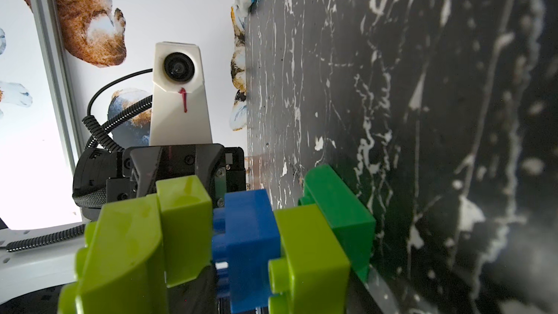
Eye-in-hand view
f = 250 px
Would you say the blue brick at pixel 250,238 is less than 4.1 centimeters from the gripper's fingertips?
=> Yes.
